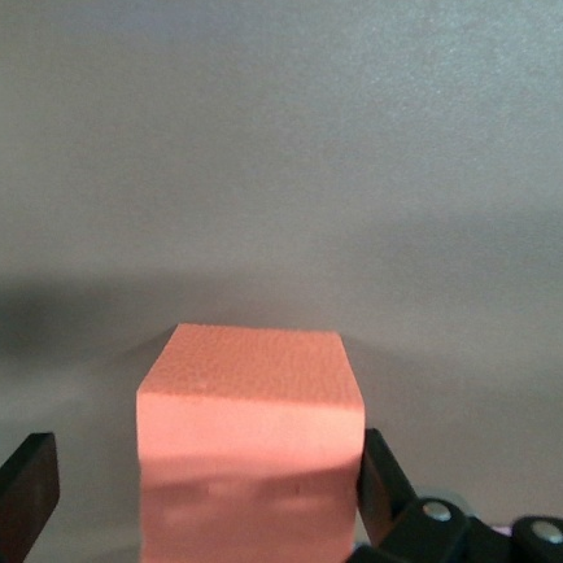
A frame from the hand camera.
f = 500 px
Measure the gap from the fingertips to the orange block. In cm, please. Answer in JSON.
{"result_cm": 4.3}
